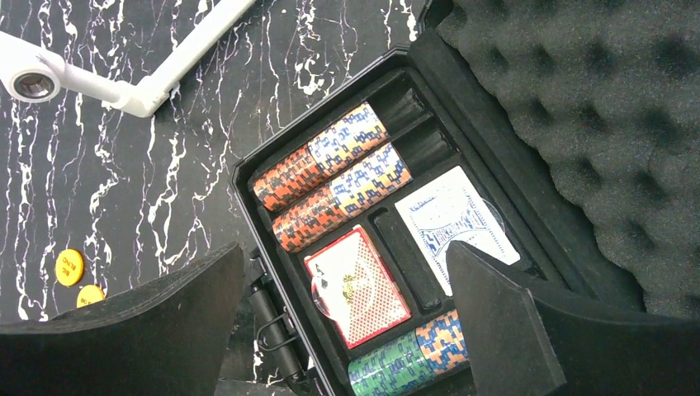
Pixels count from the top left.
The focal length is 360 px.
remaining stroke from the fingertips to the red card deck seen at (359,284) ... 67 mm.
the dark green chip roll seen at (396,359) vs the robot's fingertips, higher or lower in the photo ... Lower.
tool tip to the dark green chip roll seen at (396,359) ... 180 mm.
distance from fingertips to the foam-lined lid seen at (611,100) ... 176 mm.
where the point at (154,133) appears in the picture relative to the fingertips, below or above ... Above.
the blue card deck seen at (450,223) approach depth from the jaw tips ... 97 mm.
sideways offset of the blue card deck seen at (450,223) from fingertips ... 87 mm to the right.
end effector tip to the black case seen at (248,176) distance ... 233 mm.
